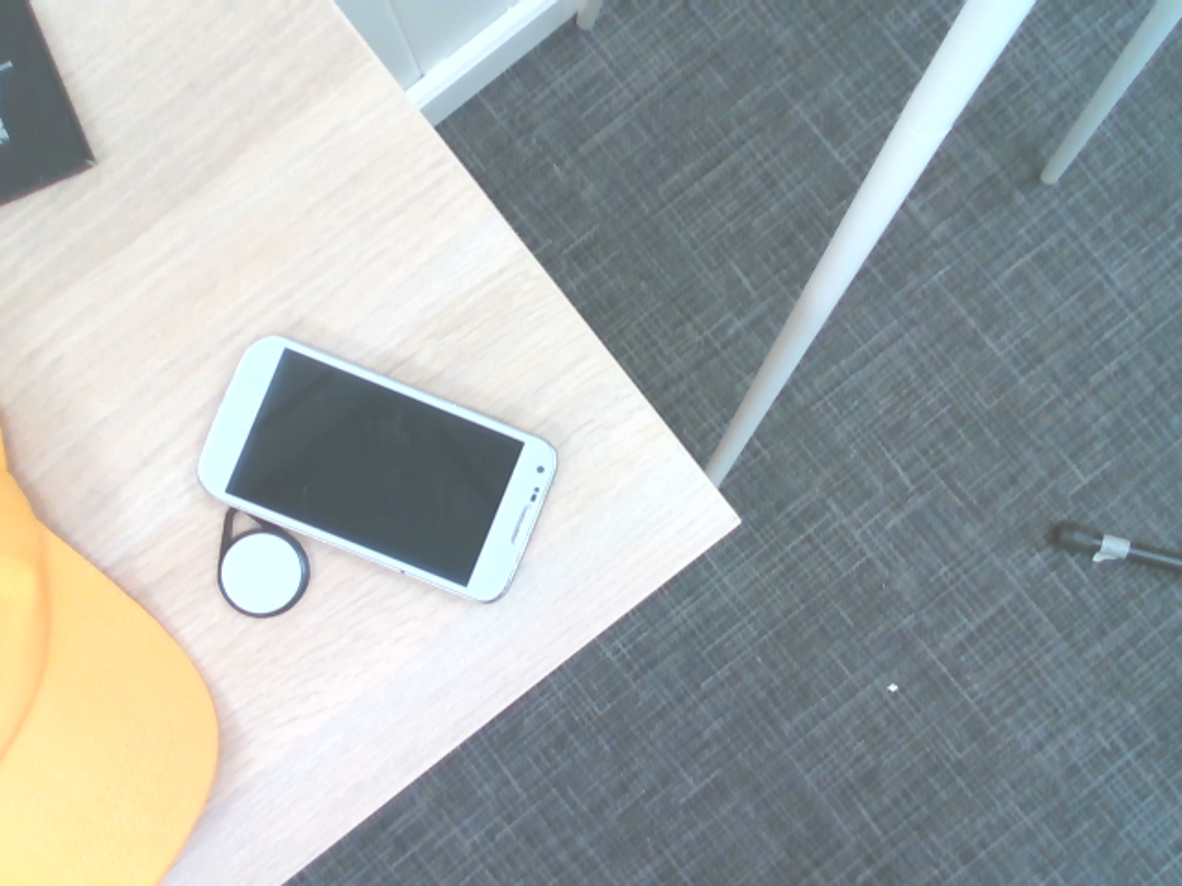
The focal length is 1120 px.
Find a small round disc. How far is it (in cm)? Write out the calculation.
Location: (259, 574)
Edges: (220, 553), (304, 590)
Size in pixels = sqrt((304 - 220)^2 + (590 - 553)^2) = 92 px
Physical size ≈ 3.5 cm
Distance from the camera = focal length * physical size / size in pixels = 1120 * 3.5 / 92 = 42.6 cm
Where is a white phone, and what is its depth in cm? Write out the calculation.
Location: (375, 464)
Edges: (220, 407), (532, 531)
Size in pixels = sqrt((532 - 220)^2 + (531 - 407)^2) = 336 px
Physical size ≈ 12.7 cm
Distance from the camera = focal length * physical size / size in pixels = 1120 * 12.7 / 336 = 42.3 cm
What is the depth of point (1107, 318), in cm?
122.4
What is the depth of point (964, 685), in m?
1.21
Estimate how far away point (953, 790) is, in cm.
120.7
